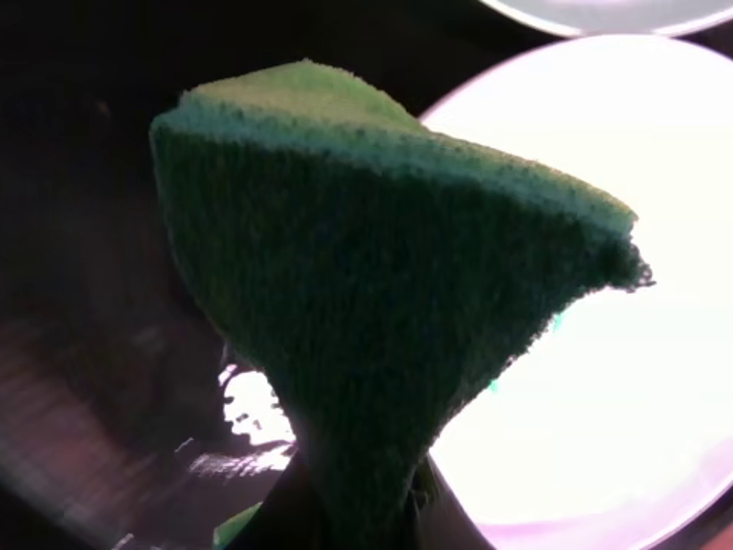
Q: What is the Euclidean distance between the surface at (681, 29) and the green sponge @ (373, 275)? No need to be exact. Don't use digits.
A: fifteen centimetres
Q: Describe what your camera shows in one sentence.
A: A green sponge with a dark scouring side and a lighter side is held close to the camera, in front of a bright white round dish and a dark, shiny surface, with part of another pale round dish at the top right.
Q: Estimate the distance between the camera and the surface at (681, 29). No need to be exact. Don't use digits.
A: fifteen centimetres
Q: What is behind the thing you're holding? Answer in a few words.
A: A bright white round dish and a dark, shiny surface
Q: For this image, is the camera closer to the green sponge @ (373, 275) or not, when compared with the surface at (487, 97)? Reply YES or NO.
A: YES
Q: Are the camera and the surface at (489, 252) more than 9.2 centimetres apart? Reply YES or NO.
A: NO
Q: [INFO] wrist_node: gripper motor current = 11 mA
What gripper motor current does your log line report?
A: The log line reports a gripper motor current of 11 mA.
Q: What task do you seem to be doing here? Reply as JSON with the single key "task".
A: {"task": "cleaning dishes with a sponge"}
